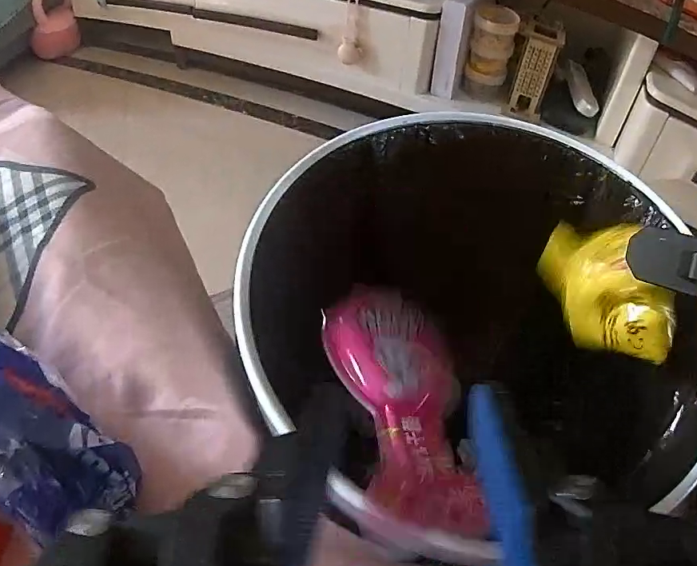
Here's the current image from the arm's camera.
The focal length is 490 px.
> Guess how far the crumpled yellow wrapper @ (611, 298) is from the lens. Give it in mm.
About 166 millimeters
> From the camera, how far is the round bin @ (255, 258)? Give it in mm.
About 177 millimeters
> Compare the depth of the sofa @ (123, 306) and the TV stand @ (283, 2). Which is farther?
The TV stand
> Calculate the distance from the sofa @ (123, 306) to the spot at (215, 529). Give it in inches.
About 5.3 inches
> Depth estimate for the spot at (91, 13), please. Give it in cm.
About 118.2 centimeters
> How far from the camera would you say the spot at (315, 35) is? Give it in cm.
About 95.2 centimeters
